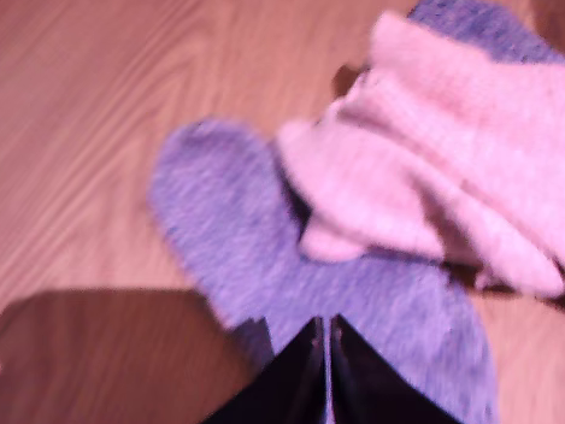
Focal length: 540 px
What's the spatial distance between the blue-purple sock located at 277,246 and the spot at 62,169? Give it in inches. approx 4.4 in
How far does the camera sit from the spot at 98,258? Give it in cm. 24.6 cm from the camera.
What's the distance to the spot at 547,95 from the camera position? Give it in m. I'd estimate 0.229 m.
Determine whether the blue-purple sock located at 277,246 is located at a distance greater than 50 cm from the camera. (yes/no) no
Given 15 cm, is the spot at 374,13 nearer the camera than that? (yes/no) no
